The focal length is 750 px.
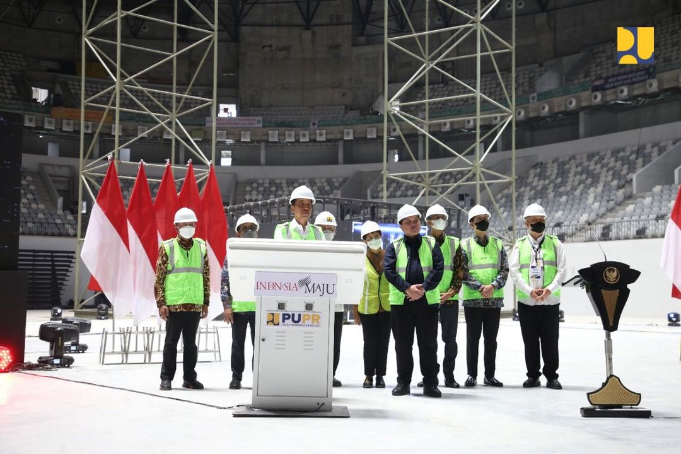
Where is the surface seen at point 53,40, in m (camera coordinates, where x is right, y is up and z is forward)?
(-14.70, 9.56, 38.44)

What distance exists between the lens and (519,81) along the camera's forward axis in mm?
37312

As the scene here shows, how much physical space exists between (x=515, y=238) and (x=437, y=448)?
775 inches

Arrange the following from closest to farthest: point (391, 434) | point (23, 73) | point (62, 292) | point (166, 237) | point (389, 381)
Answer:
point (391, 434), point (389, 381), point (166, 237), point (62, 292), point (23, 73)

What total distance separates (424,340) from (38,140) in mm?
35757

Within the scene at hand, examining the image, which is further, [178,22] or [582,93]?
[178,22]

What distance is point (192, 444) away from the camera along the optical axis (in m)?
4.12

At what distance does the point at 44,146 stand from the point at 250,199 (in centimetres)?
1083

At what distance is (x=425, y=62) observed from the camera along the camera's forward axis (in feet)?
75.0

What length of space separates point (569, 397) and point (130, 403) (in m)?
3.56

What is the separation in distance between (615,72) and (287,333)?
103ft

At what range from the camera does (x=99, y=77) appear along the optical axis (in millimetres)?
39438

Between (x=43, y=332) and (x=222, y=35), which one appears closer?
(x=43, y=332)

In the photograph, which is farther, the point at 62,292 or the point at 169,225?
the point at 62,292

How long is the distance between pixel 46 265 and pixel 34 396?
87.3 feet

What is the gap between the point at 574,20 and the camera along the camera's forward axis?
3619cm

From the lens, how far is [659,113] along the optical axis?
32.6 meters

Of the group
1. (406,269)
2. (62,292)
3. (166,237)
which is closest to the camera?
(406,269)

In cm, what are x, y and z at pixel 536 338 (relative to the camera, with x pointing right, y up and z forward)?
(190, -109, 727)

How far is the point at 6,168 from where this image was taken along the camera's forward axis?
7.76 m

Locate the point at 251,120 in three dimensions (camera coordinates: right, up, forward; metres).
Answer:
(-4.65, 5.61, 39.31)

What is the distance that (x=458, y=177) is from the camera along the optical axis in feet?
119

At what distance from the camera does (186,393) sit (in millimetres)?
6371
